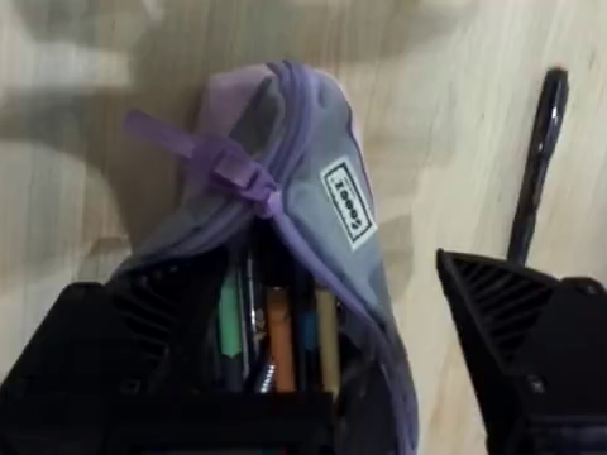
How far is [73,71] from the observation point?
209 millimetres

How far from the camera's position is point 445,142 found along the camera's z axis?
0.272 m

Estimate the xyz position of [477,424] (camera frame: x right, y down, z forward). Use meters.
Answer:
(0.131, 0.148, 0.344)

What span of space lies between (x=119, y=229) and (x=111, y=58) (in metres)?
0.080

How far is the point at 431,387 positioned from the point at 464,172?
15.1 cm

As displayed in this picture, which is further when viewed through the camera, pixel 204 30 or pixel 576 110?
pixel 576 110

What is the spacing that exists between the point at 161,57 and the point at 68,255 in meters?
0.105

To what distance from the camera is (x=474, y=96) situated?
0.270 meters

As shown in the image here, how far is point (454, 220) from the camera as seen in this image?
289 mm

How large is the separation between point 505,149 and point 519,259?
0.244 ft

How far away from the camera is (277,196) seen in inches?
7.75

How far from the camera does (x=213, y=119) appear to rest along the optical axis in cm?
22.1

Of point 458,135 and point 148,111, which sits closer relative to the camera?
point 148,111

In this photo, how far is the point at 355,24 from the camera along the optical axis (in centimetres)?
23.8

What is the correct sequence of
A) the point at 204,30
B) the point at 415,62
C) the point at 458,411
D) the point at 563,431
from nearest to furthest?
the point at 563,431
the point at 204,30
the point at 415,62
the point at 458,411

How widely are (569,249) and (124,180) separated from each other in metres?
0.296

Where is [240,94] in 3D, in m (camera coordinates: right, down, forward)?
(-0.030, -0.064, 0.222)

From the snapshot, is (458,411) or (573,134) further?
(458,411)

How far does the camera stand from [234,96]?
22.2cm

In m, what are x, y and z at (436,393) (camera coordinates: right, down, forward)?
(0.094, 0.117, 0.323)

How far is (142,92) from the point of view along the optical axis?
21.9cm

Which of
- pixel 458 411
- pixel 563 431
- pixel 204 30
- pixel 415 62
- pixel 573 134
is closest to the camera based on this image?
pixel 563 431

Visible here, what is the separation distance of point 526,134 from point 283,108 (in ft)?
0.559
